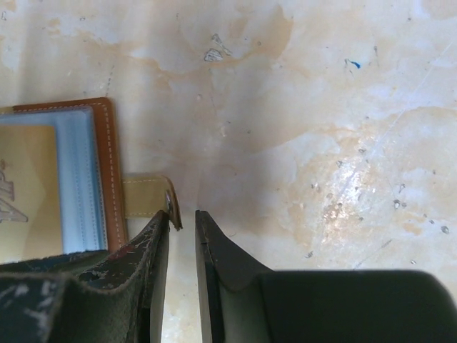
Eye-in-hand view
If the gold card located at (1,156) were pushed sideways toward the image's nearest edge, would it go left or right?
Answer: Left.
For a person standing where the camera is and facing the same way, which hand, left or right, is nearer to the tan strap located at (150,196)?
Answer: Left.
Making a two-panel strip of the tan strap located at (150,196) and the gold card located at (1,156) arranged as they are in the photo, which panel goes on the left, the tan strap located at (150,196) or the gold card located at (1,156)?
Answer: The gold card.
